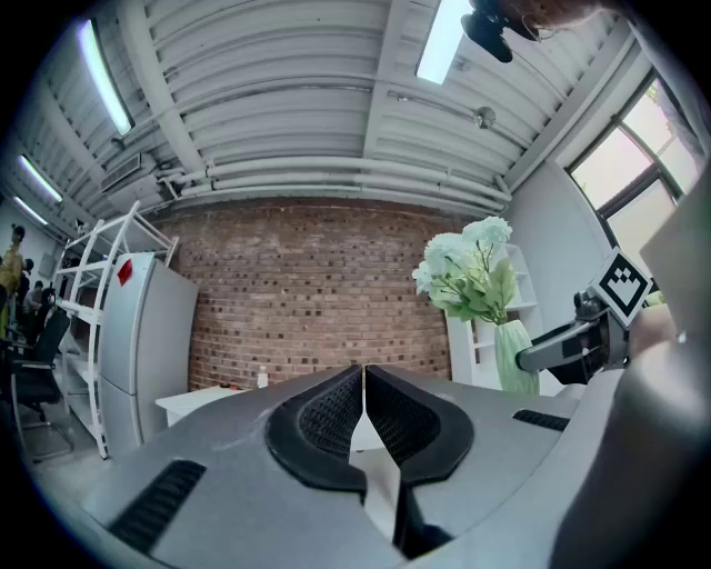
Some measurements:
Of the point at (337, 333) and the point at (326, 253), the more remote from the camera is the point at (326, 253).
From the lens, the point at (369, 178) is about 1.38 metres away.
Seen from the camera, the point at (254, 161) lies at a depth of 1.12 metres.
